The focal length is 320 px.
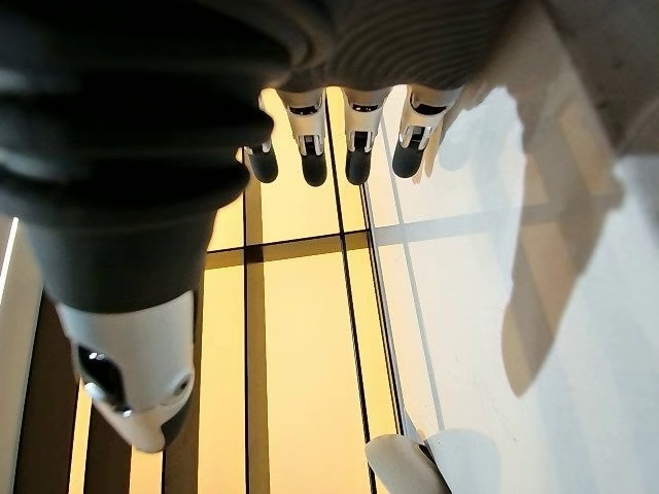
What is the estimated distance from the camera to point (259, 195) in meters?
0.839

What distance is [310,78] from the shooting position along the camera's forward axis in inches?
3.45

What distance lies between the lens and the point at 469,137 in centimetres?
10.4

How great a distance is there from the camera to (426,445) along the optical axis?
1.067ft

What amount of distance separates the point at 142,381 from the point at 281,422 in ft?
2.275

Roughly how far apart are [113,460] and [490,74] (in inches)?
36.05

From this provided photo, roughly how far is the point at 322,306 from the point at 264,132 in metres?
0.699

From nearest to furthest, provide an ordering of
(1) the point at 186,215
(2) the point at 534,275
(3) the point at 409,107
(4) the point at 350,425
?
(1) the point at 186,215, (2) the point at 534,275, (3) the point at 409,107, (4) the point at 350,425

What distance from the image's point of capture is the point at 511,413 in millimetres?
109

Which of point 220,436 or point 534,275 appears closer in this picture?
point 534,275

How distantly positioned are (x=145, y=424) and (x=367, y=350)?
25.97 inches

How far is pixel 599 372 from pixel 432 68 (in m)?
0.078

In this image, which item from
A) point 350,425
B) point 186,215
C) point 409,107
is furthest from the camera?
point 350,425

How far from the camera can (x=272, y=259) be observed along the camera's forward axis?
31.37 inches

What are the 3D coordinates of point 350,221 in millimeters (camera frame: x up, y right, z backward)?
(97, 87, -769)

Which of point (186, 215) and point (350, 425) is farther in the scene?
point (350, 425)

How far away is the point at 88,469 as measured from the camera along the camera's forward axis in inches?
27.57

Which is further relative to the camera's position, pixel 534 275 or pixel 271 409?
pixel 271 409

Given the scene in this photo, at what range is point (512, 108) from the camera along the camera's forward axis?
0.256ft

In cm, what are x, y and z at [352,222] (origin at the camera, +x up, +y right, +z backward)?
(9.5, 9.2, -76.8)

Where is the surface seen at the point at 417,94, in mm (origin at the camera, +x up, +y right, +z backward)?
(52, 32, -101)

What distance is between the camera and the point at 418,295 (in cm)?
23.8
